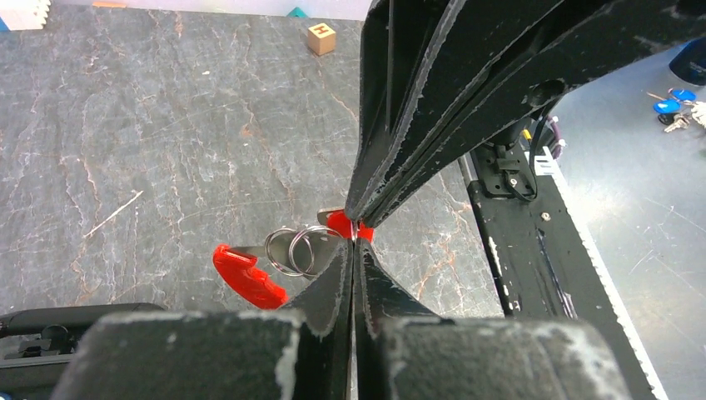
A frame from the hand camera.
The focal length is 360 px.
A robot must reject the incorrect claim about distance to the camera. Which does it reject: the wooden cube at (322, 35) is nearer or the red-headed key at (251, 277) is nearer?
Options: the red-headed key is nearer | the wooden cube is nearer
the wooden cube is nearer
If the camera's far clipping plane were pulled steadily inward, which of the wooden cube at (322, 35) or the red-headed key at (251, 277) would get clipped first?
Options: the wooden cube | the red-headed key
the wooden cube
